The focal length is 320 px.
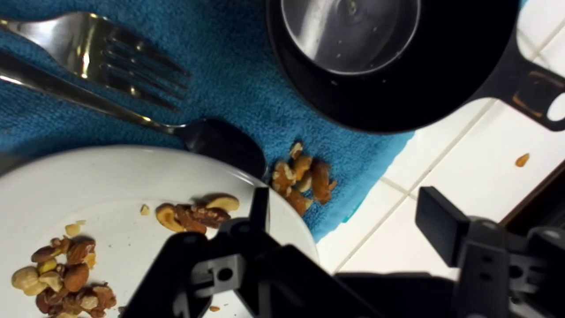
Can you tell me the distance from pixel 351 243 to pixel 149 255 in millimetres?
138

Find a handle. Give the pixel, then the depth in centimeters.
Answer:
(524, 84), 14.3 centimeters

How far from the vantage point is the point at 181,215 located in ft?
0.604

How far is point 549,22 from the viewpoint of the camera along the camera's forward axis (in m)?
0.178

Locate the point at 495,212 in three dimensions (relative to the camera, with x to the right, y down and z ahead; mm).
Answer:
(161, 40, 250)

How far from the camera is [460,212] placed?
13.1 cm

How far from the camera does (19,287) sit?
184mm

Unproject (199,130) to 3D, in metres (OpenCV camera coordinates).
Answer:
(-0.046, -0.016, 0.171)

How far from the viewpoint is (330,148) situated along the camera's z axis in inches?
7.37

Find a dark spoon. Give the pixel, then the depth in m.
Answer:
(225, 143), 0.175 m

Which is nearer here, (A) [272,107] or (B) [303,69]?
(B) [303,69]

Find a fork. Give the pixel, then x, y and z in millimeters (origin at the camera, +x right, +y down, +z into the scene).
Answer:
[102, 53], at (-82, -48, 145)

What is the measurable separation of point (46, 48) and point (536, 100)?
0.724 ft

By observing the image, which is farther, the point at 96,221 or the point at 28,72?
the point at 96,221

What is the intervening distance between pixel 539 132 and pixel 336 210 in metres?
0.145

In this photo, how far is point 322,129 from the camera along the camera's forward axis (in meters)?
0.179

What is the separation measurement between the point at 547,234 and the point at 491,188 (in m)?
0.138

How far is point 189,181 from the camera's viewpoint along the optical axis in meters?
0.173

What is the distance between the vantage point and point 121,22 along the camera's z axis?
0.142 meters

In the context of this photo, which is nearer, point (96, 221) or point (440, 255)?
point (440, 255)

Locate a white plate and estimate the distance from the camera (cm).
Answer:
(111, 176), 16.5 cm

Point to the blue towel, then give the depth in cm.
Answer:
(247,84), 16.5 cm
